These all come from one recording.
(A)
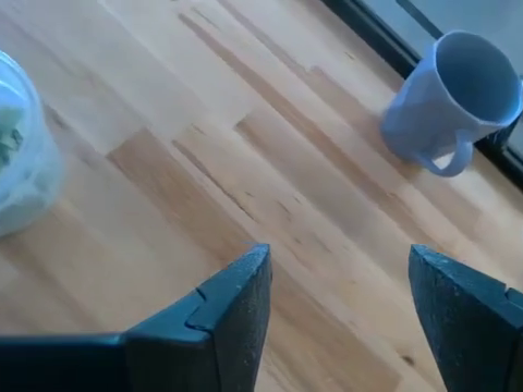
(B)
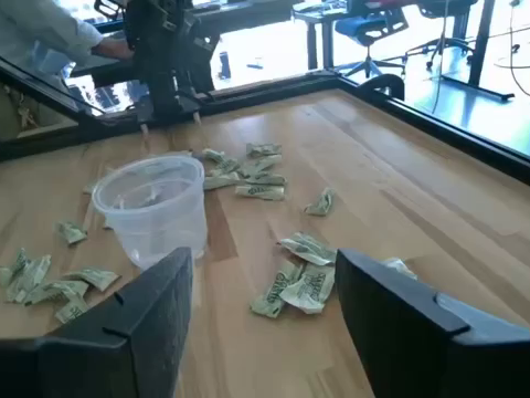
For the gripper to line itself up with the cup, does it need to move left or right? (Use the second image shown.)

left

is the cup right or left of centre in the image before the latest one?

right

